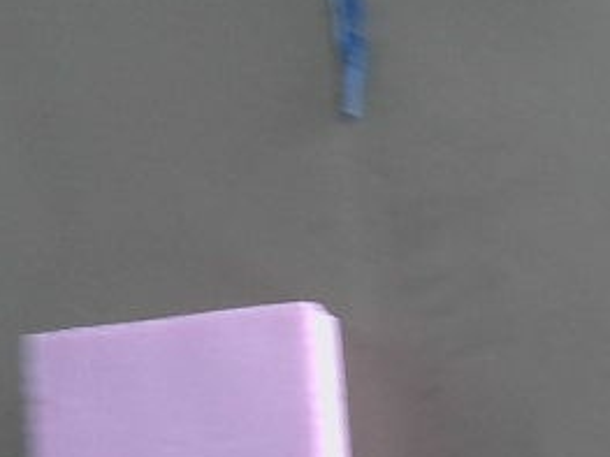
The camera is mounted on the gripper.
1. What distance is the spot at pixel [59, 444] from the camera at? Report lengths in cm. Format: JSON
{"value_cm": 24.0}
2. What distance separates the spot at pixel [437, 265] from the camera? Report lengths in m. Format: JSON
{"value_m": 0.298}
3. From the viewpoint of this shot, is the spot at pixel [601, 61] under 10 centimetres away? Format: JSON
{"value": false}
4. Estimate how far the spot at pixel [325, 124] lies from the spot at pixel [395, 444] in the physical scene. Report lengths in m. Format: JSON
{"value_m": 0.091}
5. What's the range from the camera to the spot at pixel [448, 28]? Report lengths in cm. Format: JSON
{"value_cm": 30.8}
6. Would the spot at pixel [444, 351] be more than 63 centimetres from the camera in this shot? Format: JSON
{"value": false}
